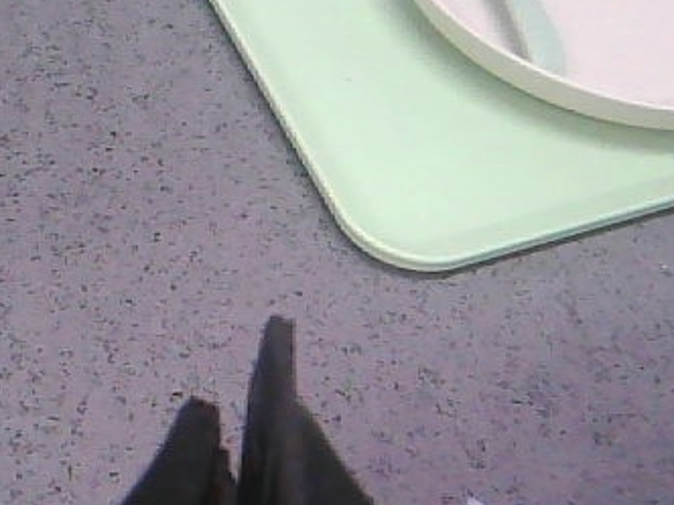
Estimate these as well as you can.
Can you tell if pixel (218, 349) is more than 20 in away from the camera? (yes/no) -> no
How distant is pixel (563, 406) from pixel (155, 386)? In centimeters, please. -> 14.0
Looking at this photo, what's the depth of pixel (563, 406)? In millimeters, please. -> 351
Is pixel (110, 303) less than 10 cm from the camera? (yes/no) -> no
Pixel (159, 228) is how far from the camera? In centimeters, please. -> 36.6
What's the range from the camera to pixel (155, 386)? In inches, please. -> 12.8
